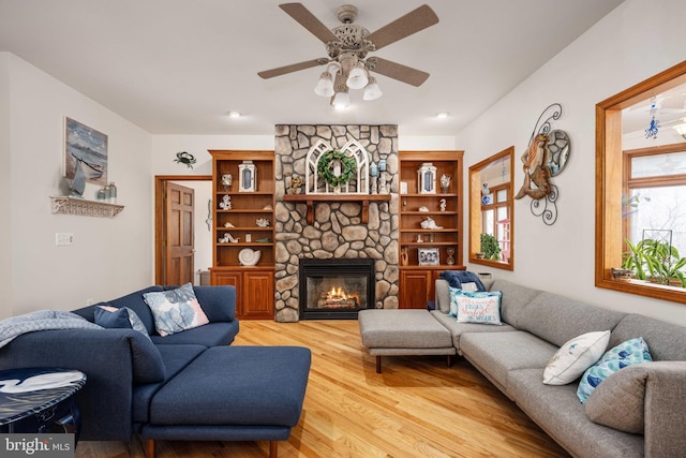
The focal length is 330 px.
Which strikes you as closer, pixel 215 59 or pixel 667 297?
pixel 667 297

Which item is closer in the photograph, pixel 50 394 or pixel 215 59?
pixel 50 394

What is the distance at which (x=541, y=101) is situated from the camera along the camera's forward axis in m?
2.99

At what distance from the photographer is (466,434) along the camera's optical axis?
204 cm

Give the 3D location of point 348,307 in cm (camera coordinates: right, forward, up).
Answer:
(8, 472, -112)

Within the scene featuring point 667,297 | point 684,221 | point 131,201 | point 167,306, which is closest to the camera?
point 667,297

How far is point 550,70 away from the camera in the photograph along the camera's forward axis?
286 cm

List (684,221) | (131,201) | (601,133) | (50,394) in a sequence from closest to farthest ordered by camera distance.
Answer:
1. (50,394)
2. (601,133)
3. (684,221)
4. (131,201)

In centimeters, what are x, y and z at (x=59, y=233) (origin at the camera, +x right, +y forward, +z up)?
(-274, 318, -4)

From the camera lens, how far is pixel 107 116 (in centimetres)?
399

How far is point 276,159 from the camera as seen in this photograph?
15.4 ft

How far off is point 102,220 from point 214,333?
228cm

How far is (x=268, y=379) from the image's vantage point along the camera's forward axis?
1.82 metres

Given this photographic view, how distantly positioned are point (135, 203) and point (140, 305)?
248 cm

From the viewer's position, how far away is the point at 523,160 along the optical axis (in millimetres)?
3201

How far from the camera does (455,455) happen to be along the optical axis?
185 cm

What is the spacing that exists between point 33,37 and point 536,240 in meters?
4.51

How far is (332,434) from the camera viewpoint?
2.04 meters

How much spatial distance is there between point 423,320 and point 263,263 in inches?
110

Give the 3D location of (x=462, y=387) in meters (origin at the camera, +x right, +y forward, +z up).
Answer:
(0.97, 2.67, -1.29)

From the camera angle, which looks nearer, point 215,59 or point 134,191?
point 215,59

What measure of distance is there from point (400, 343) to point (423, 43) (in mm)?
2469

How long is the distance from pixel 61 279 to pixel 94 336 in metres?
2.16
